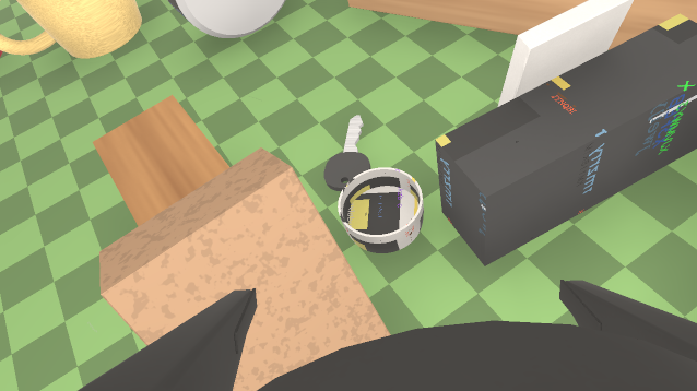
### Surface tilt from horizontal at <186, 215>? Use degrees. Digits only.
27

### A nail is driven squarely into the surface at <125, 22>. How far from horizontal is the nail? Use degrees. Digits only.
9

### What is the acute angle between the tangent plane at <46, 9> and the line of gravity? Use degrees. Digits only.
5

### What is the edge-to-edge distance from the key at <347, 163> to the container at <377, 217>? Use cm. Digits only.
0.5

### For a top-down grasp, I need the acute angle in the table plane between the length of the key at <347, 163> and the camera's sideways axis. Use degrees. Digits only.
81

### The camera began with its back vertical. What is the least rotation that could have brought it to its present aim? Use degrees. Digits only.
52

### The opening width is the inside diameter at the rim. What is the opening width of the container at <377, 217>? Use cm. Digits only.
3.6

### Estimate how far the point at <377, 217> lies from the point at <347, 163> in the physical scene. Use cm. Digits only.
3.9

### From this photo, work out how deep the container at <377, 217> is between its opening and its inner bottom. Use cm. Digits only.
1.2

